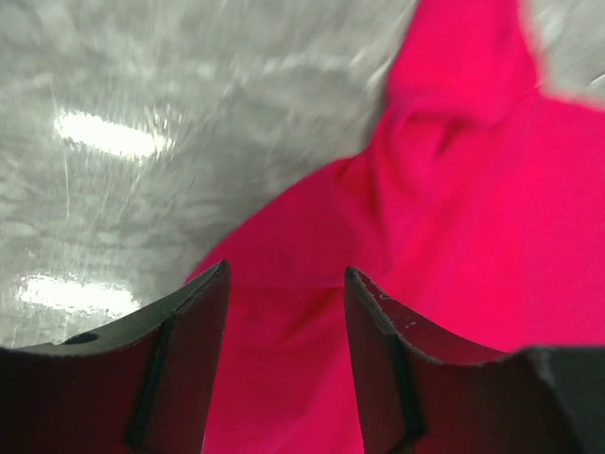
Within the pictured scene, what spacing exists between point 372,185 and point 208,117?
98mm

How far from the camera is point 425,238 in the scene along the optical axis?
244 millimetres

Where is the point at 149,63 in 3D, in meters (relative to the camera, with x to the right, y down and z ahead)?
(-0.077, -0.084, 0.187)

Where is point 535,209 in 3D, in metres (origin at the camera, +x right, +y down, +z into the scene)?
(0.173, -0.015, 0.271)

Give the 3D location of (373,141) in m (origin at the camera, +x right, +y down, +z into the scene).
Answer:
(0.042, -0.050, 0.212)

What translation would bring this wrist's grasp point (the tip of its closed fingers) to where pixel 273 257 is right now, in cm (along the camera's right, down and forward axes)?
(-1.0, -0.2, 6.1)

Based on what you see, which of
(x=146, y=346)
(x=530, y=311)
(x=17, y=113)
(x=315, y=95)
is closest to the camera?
(x=146, y=346)

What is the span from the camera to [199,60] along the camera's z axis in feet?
0.635

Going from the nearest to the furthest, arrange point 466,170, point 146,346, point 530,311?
point 146,346
point 466,170
point 530,311

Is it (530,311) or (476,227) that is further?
(530,311)

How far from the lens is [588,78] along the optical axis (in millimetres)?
273

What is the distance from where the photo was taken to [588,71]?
272mm

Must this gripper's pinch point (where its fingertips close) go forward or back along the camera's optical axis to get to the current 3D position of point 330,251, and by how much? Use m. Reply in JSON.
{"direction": "forward", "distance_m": 0.064}

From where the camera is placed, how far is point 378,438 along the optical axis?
0.087m

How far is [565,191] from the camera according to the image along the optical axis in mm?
278

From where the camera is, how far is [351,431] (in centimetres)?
25.0

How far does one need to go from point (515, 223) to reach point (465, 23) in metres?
0.141

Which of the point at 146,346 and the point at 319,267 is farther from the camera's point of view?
the point at 319,267

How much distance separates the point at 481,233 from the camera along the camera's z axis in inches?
10.18

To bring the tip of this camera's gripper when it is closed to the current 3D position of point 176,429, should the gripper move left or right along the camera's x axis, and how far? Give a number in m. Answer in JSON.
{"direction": "left", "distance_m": 0.025}

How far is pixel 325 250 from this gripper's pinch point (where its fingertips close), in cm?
6.7

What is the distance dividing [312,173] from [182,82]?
0.283 feet

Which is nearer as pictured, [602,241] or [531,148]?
[531,148]

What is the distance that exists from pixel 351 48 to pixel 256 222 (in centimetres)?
11.6

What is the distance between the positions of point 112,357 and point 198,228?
0.495ft

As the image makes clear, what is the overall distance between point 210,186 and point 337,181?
0.239 ft

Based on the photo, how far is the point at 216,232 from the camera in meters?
0.211
